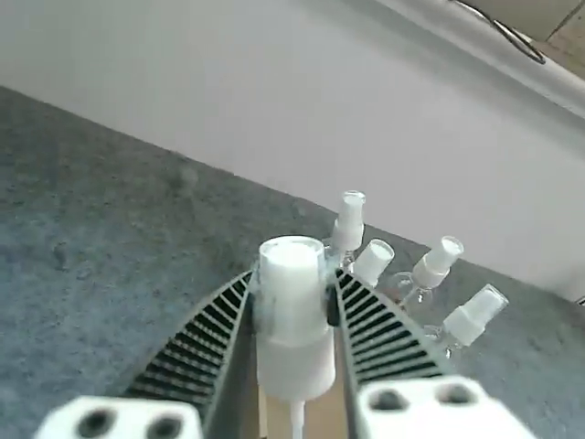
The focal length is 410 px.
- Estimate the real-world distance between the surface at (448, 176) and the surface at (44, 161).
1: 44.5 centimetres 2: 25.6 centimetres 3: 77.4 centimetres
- 1
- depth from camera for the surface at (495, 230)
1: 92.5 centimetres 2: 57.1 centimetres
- 2
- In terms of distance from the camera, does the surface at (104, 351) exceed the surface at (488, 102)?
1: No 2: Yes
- 1
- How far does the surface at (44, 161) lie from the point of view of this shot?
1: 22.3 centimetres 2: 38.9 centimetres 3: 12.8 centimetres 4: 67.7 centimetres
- 2
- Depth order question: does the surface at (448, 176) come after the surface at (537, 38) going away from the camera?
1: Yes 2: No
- 1
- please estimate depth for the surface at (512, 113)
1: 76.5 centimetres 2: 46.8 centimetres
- 2
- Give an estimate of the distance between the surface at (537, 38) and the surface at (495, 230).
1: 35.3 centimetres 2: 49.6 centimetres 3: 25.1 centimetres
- 3
